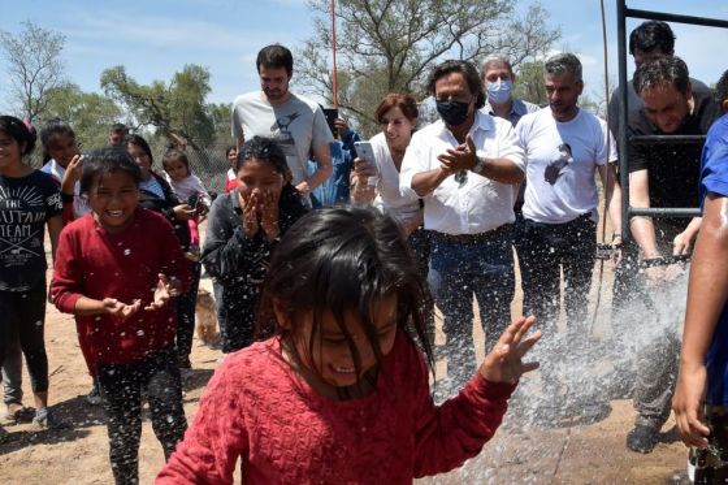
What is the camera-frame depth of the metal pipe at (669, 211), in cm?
290.0
